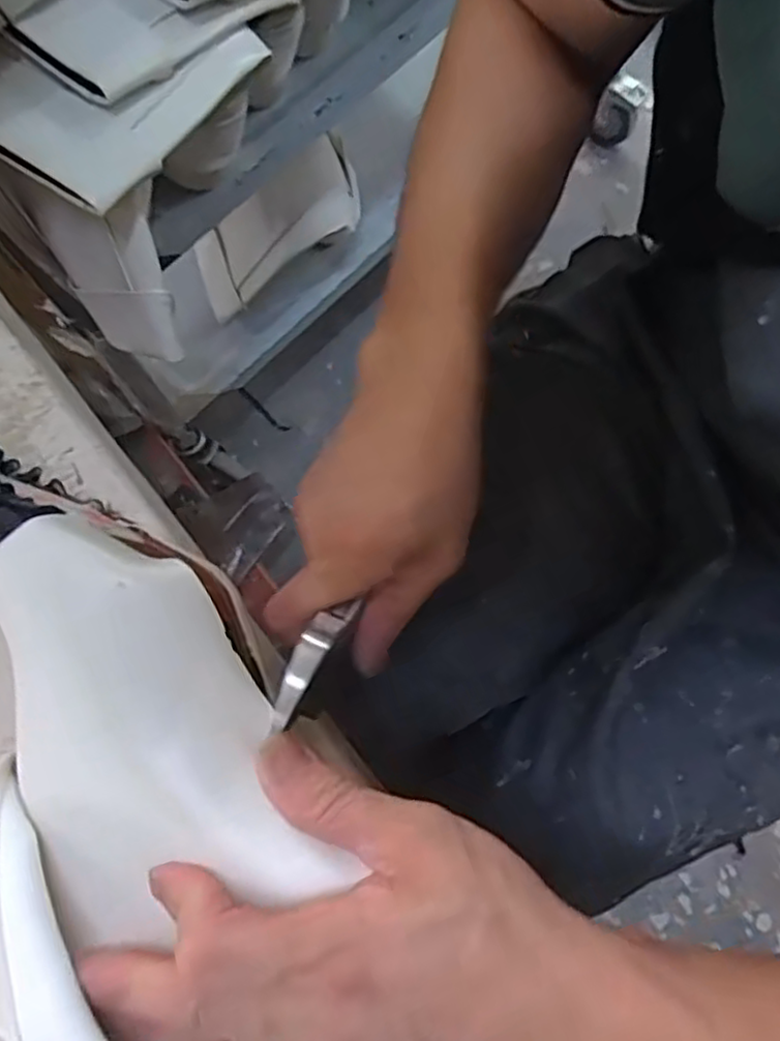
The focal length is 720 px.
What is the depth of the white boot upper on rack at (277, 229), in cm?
79.3
